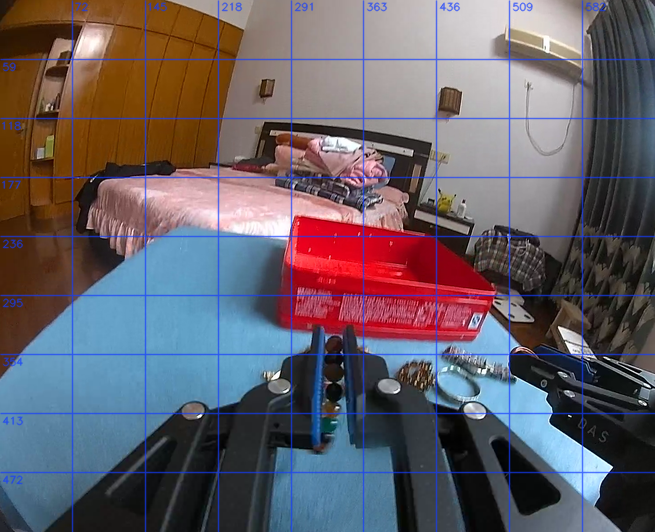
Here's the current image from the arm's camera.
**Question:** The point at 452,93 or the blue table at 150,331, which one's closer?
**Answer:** The blue table at 150,331 is the nearer one.

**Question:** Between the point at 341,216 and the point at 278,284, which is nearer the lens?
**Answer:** Looks like the point at 278,284.

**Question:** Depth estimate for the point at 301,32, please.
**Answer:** Close to 7.9 feet.

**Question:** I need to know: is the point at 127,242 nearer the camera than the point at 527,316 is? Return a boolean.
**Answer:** True

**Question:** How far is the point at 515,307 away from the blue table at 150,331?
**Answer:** It comes to 6.8 feet.

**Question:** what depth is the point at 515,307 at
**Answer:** Somewhere near 5.4 feet.

